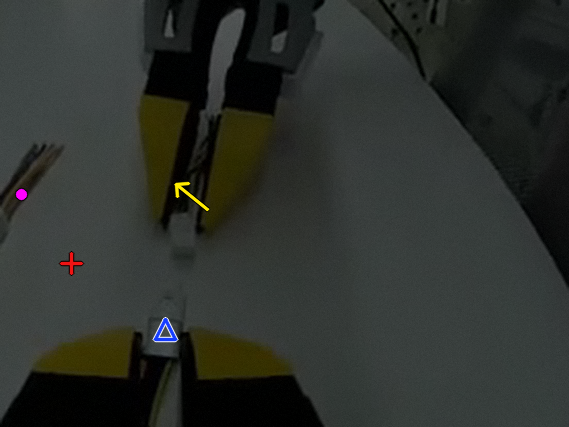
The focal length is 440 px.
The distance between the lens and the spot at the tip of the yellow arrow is 167 mm.
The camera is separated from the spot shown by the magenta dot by 167 mm.
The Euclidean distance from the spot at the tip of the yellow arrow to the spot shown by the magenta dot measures 73 mm.
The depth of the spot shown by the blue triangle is 126 mm.
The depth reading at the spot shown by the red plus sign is 149 mm.
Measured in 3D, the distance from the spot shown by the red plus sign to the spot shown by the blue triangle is 52 mm.
